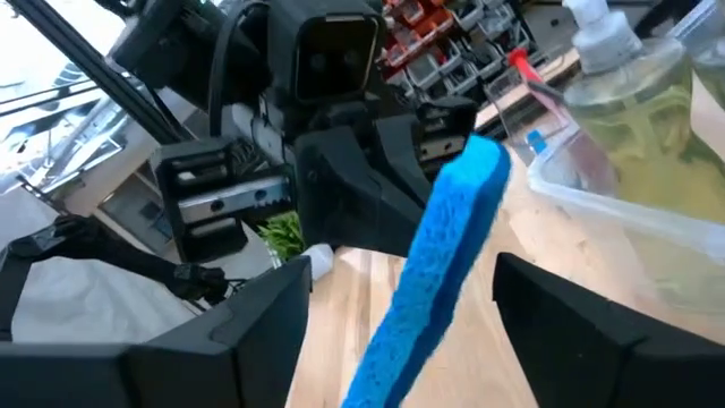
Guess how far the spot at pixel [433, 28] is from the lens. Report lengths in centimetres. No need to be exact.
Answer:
207
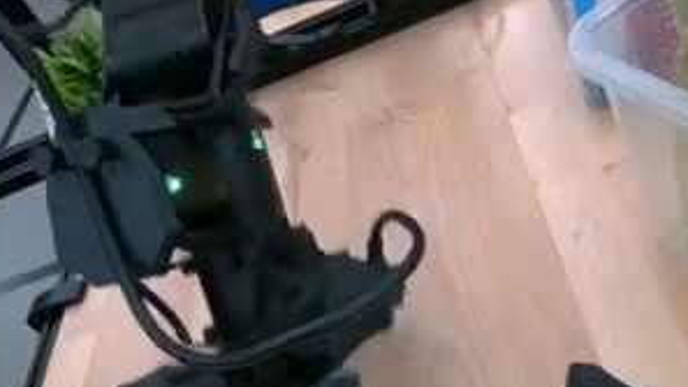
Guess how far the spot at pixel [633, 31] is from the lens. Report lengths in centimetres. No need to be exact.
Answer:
39
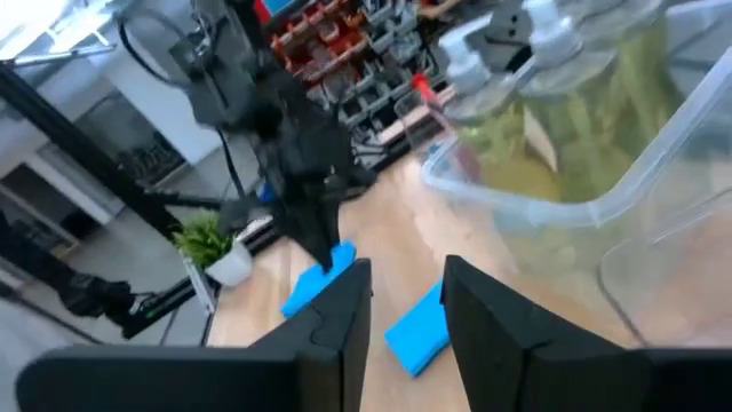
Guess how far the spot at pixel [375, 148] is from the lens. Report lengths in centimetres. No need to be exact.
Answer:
79
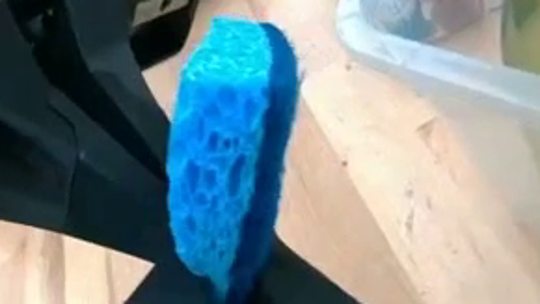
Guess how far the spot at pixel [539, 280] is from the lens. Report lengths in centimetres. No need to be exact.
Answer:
30
